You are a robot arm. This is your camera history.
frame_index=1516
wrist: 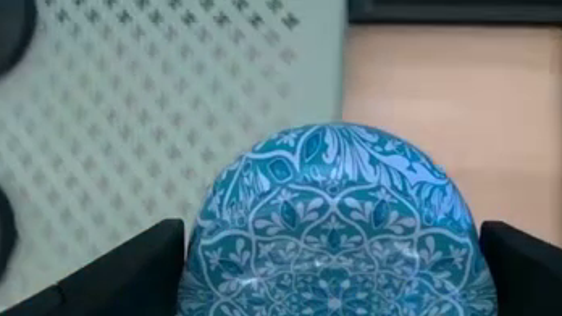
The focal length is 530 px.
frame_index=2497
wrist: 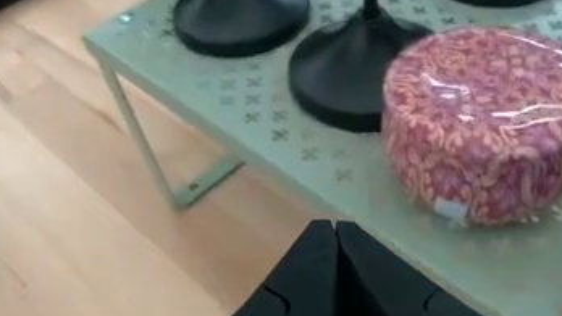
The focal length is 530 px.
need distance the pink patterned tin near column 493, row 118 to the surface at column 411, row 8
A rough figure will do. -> About 13cm, straight-line.
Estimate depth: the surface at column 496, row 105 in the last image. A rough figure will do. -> Estimated at 14cm.
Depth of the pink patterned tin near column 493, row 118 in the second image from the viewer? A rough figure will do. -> Roughly 14cm from the viewpoint.
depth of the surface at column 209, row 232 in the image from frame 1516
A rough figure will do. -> Around 10cm.
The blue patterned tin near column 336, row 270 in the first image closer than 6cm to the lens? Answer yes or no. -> no
